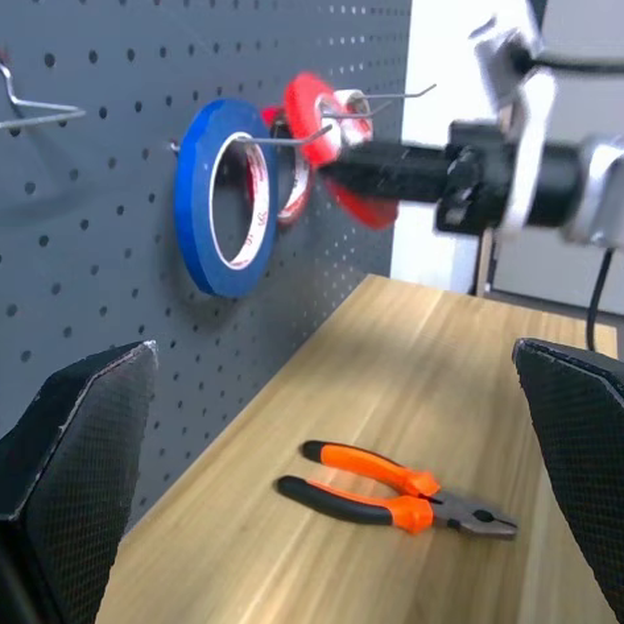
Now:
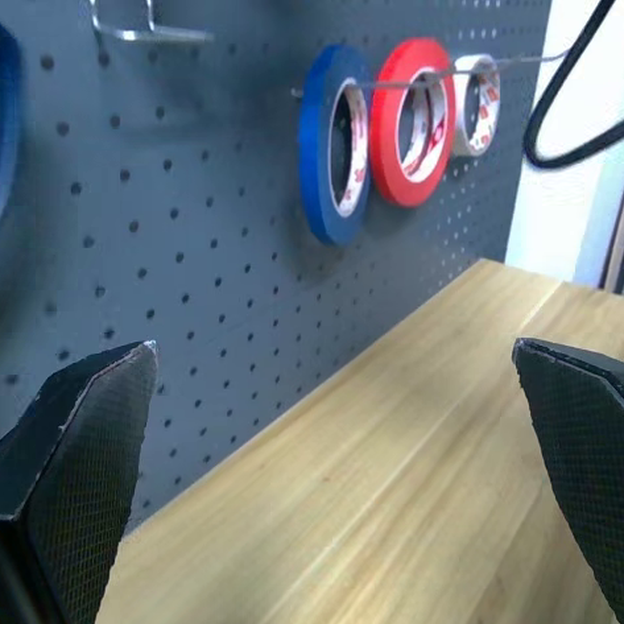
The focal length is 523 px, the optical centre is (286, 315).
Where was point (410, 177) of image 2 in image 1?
[295, 210]
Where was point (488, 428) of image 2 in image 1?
[392, 450]
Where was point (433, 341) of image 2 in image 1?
[333, 366]
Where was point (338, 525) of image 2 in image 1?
[260, 576]
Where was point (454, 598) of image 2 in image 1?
out of view
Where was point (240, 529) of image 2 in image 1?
[161, 600]
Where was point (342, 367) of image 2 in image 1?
[248, 404]
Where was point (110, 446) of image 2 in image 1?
on the gripper
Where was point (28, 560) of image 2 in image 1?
on the gripper
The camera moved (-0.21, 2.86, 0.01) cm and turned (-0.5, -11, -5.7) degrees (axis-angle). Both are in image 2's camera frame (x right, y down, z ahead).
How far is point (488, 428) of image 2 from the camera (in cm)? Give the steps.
Same point in image 1: (392, 450)
Lens distortion: small
With the camera's turn undone = (392, 450) rotated by (0.5, 11, 5.7) degrees = (487, 468)
Disparity in y = 468 - 428 = 40 px
Pixels from centre = 468 - 315 = 153 px
Depth = (focal length × move down - pixels from centre × move ahead) / disparity = (523 × 2.86 - 153 × 0.01) / 40 = (1495.78 - 1.53) / 40 = 1494.25 / 40 = 37.4 cm
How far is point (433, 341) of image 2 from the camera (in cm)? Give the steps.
Same point in image 1: (333, 366)
Lens distortion: small
With the camera's turn undone = (333, 366) rotated by (0.5, 11, 5.7) degrees = (432, 373)
Disparity in y = 373 - 341 = 32 px
Pixels from centre = 373 - 315 = 58 px
Depth = (focal length × move down - pixels from centre × move ahead) / disparity = (523 × 2.86 - 58 × 0.01) / 32 = (1495.78 - 0.58) / 32 = 1495.2 / 32 = 46.7 cm
